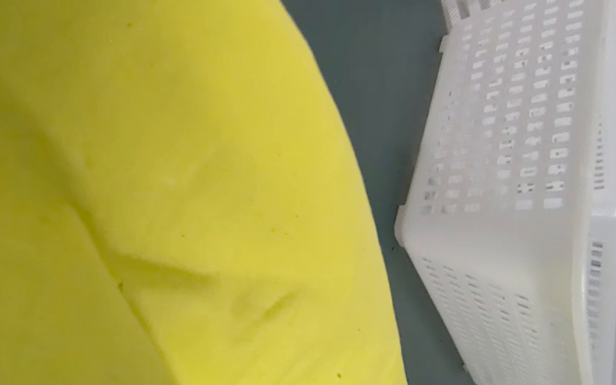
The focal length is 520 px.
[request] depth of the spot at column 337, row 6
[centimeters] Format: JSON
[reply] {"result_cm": 28.0}
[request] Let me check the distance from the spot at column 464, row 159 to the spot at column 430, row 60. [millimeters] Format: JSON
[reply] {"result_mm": 94}
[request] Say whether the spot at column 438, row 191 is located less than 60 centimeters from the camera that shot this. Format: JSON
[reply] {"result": true}
